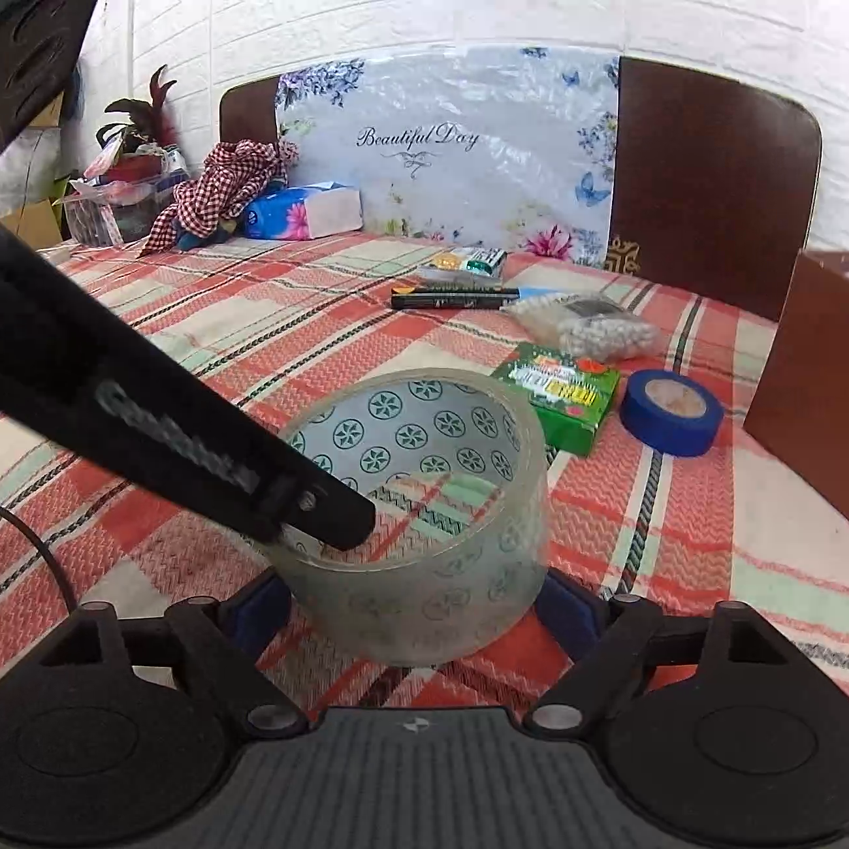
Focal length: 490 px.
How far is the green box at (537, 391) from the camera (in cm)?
23.7
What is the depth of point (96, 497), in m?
0.188
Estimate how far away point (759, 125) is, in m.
0.288
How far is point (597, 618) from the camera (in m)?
0.094
